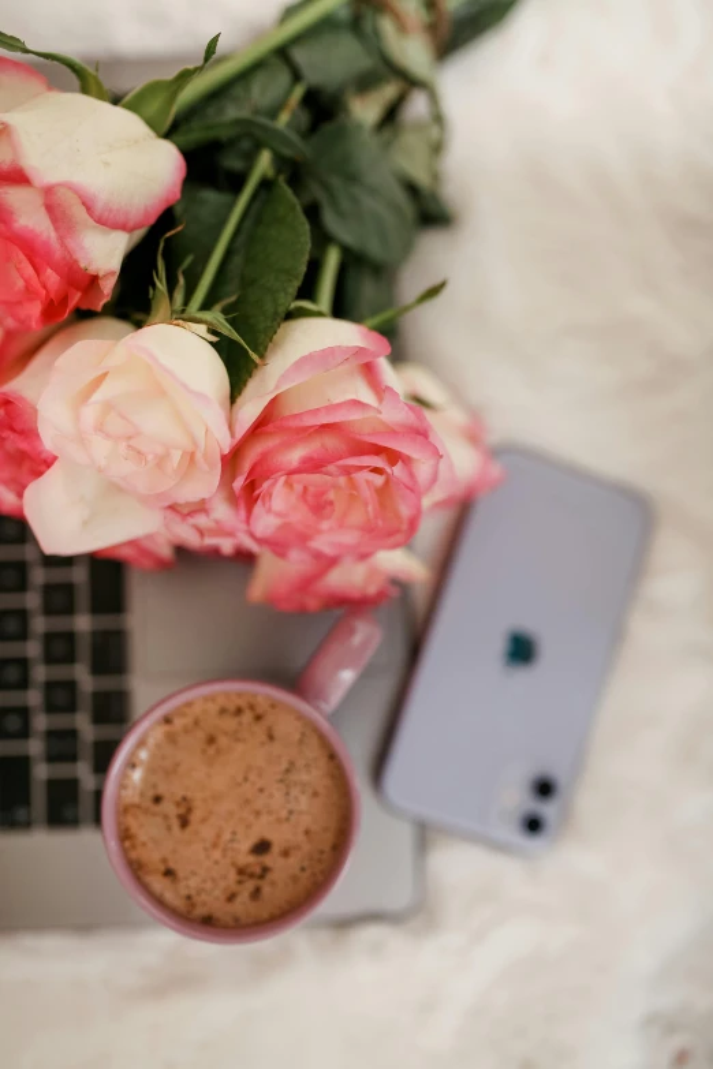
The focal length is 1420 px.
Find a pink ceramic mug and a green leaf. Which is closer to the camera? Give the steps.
Pink ceramic mug: pixel (312, 707), depth ≈ 47.7 cm
Green leaf: pixel (246, 264), depth ≈ 42.1 cm
Compare the depths: 42.1 < 47.7
Answer: green leaf
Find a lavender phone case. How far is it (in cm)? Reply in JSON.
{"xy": [518, 654], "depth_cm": 60.1}
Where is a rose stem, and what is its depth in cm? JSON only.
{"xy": [241, 205], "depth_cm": 43.8}
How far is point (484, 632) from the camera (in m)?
0.600
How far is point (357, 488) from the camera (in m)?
0.381
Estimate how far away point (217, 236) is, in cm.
44.2
